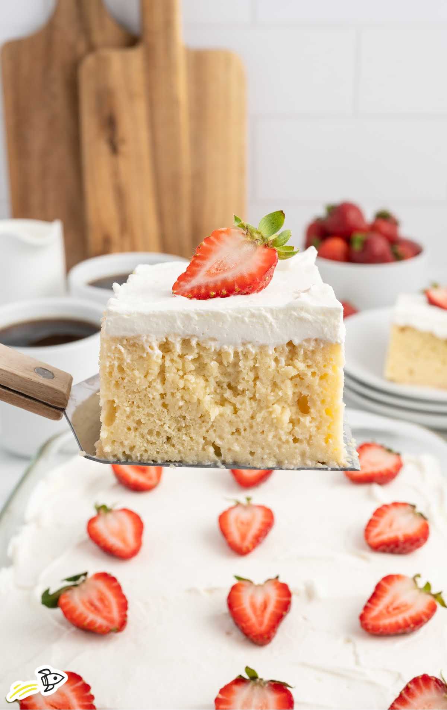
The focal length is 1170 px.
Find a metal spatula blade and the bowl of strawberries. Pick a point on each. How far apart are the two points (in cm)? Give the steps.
Metal spatula blade: at (91, 428), depth ≈ 40.4 cm
Bowl of strawberries: at (365, 255), depth ≈ 66.9 cm
Offset in the image plane ≈ 15.1 cm
Depth offset = 66.9 - 40.4 = 26.5 cm
Total distance = √(offset in the image plane² + depth offset²) = √(15.1² + 26.5²) = 30.5 cm
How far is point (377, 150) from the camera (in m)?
0.746
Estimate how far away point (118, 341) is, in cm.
38.2
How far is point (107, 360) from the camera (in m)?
0.386
